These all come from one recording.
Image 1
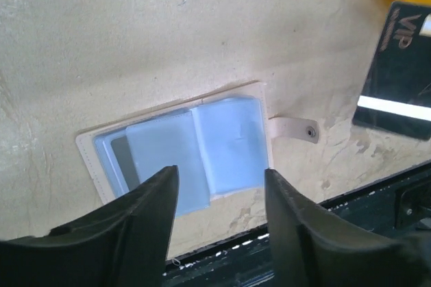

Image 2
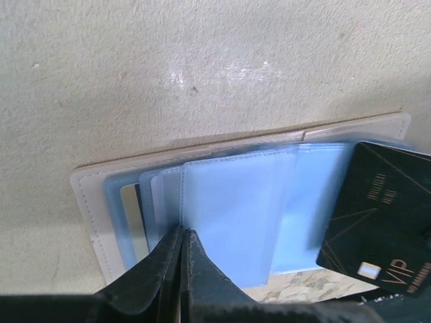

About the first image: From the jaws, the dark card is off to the right as seen in the photo.
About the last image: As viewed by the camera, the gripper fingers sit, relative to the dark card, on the left.
